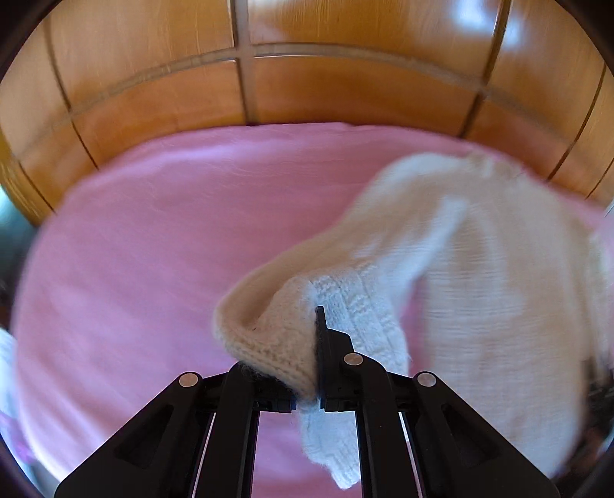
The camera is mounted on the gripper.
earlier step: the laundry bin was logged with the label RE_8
Find the depth of the point at (137, 323). In cm, please.
16.6
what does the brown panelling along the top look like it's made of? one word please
wood
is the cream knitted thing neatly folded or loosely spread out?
loosely spread out
Does the sweater near (480, 261) or the point at (433, 167) sit farther from the camera?
point at (433, 167)
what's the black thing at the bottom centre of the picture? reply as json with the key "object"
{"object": "gripper"}
what is distance of the point at (185, 100) to the camera
In cm, please.
26.9
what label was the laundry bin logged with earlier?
the laundry bin was logged with the label RE_8.
Of the point at (365, 331) and the point at (160, 295), which lies nearer to the camera?
point at (365, 331)
